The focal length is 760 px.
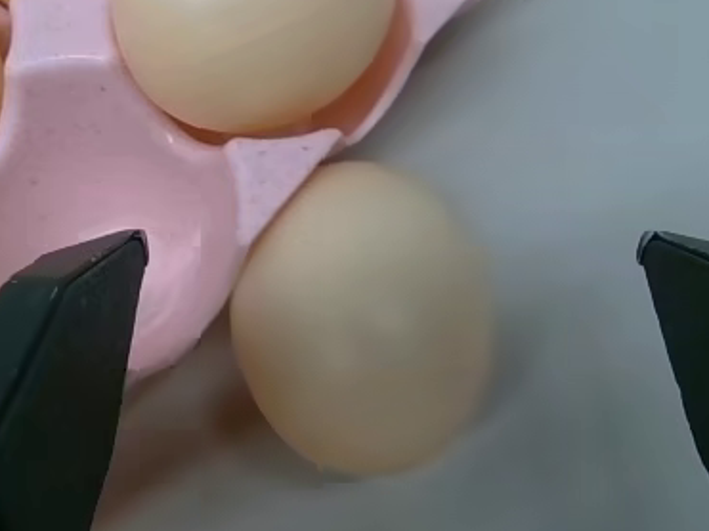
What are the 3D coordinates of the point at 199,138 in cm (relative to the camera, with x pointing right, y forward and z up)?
(-2.6, 12.6, 2.2)

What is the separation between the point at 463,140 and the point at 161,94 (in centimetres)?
6.8

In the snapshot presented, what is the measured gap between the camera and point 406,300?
0.348ft

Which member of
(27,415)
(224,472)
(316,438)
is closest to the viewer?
(27,415)

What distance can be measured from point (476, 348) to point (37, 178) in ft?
0.24

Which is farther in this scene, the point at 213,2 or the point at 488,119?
the point at 488,119

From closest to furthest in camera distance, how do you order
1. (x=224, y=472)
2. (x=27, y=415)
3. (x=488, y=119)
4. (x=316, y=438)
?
1. (x=27, y=415)
2. (x=316, y=438)
3. (x=224, y=472)
4. (x=488, y=119)

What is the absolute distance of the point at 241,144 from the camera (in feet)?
0.38

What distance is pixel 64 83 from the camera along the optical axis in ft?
0.38

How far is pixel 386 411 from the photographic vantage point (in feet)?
0.34

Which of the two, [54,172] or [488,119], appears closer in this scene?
[54,172]

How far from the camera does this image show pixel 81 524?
0.256 ft

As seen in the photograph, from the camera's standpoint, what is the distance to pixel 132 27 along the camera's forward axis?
0.365 feet

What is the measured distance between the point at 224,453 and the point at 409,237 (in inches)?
2.04

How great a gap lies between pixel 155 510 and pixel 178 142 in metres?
0.06

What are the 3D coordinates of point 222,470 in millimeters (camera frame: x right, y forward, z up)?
(-23, 129, -35)

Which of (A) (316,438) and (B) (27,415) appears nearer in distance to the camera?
(B) (27,415)

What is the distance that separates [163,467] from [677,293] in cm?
8.6

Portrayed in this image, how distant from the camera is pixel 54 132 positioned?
116 millimetres

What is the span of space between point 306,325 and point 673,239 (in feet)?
0.17

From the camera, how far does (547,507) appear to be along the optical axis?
0.408 feet

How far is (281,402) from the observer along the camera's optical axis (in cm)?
10.7

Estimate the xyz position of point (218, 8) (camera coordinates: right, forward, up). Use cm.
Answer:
(-2.0, 10.9, 3.8)
